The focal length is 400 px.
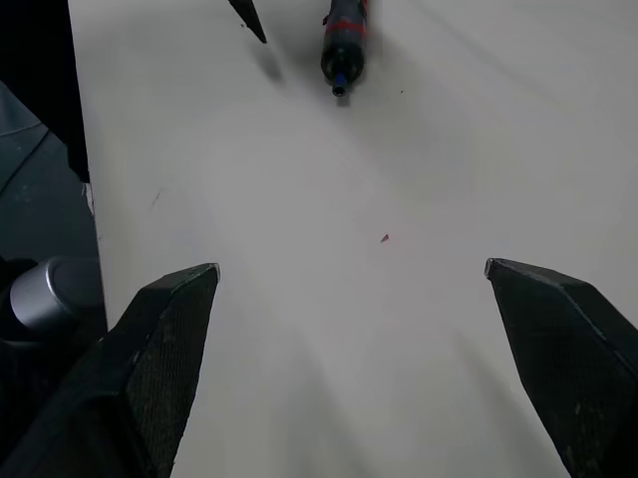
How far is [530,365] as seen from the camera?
8.1 cm

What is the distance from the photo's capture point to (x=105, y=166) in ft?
0.94

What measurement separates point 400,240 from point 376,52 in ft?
0.61

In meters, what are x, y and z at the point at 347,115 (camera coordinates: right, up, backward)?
(0.024, 0.093, -0.290)

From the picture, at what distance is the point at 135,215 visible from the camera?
0.845ft

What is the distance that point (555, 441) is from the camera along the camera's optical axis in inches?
2.85

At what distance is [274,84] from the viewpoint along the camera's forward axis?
0.31 m

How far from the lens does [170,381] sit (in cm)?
7.0

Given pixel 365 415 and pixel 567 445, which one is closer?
pixel 567 445

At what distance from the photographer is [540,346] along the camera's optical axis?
7.7cm

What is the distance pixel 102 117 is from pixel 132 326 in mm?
309

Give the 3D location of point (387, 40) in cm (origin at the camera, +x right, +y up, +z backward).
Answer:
(6.2, 17.0, -33.1)

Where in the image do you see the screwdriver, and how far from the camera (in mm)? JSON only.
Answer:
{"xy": [344, 40], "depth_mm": 287}

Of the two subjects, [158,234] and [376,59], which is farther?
[376,59]

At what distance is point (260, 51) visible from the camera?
0.34 meters

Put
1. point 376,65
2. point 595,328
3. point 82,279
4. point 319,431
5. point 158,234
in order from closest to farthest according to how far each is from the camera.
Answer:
point 595,328
point 319,431
point 158,234
point 376,65
point 82,279

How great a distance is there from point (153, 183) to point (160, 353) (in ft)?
0.75
